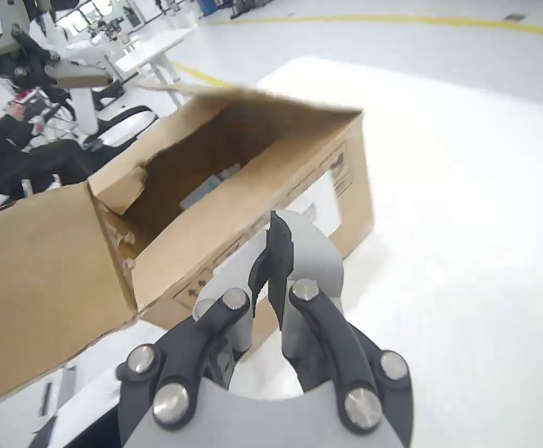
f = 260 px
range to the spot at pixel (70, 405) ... 25.5 inches.
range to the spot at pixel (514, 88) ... 47.4 inches.
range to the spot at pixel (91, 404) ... 23.8 inches.
